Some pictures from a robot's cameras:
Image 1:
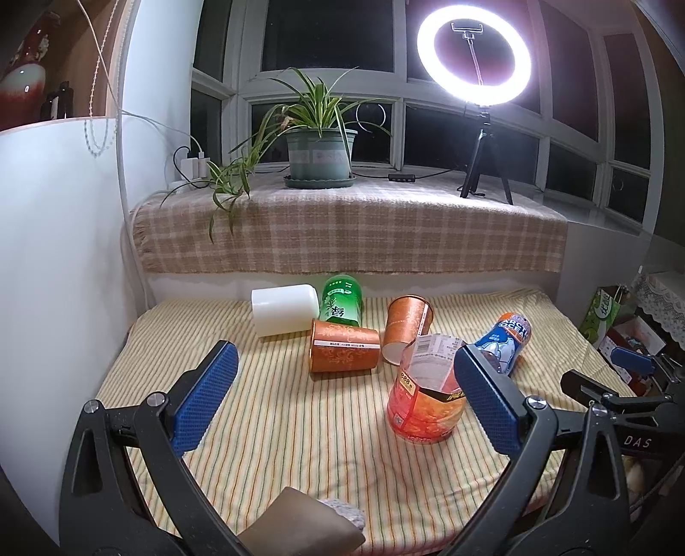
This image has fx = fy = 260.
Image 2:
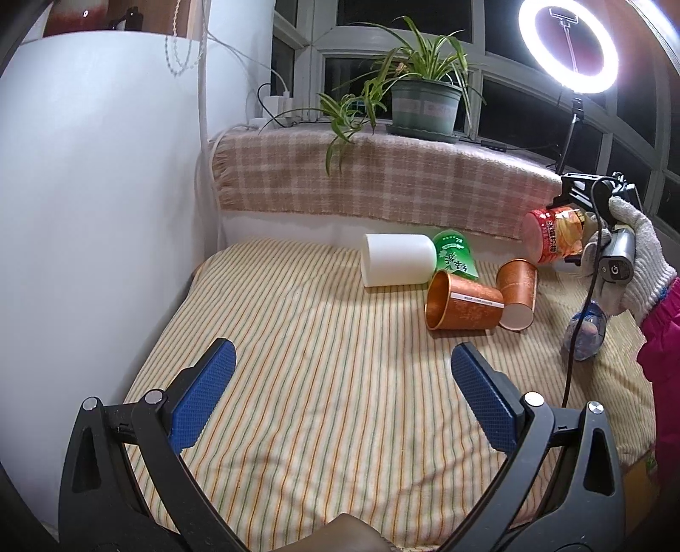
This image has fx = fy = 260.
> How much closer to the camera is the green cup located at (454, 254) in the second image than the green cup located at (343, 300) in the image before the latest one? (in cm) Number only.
5
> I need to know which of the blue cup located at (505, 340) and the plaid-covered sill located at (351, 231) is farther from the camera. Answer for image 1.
plaid-covered sill
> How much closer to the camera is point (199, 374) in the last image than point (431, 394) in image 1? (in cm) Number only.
12
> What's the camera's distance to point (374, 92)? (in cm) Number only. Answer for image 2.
31
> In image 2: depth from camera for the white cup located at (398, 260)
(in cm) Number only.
34
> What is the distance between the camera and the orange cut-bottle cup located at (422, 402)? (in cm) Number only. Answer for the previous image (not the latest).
21
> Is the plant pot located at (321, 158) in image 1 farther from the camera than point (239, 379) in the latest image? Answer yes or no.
Yes.
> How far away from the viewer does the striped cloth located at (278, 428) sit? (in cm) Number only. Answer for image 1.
25
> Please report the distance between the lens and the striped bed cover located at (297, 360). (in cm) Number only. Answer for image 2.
26
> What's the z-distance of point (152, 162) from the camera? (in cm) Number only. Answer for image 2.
28
